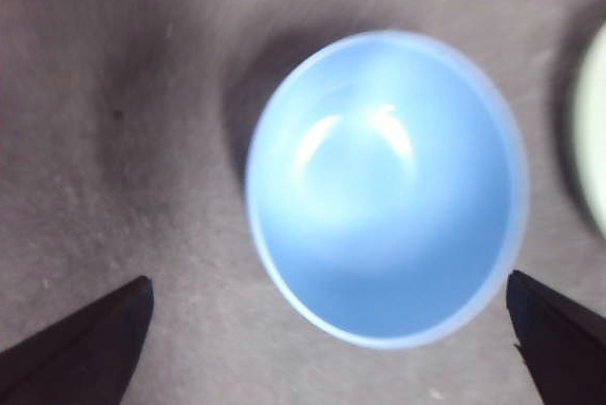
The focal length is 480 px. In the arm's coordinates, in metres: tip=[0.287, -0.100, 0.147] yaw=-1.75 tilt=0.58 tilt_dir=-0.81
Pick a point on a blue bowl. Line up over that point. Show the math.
Blue bowl: pixel (385, 165)
Where the gripper would land: (269, 264)
Error right in the image: about 0.074 m
Error up in the image: about 0.046 m
Image right, in the arm's axes = (cos(yaw), sin(yaw)) = (cos(-1.75), sin(-1.75)) = (-0.178, -0.984)
Image up, in the arm's axes = (-sin(yaw), cos(yaw)) = (0.984, -0.178)
Move = error right * image right + error up * image up = 0.074 * (-0.178, -0.984) + 0.046 * (0.984, -0.178) = (0.032, -0.081) m
Target = tip + move = (0.287, -0.100) + (0.032, -0.081) = (0.319, -0.181) m
Length of the move = sqrt(0.032^2 + (-0.081)^2) = 0.087 m
Lined up before moving (within 0.02 m)? 0.087 >= 0.02, so no
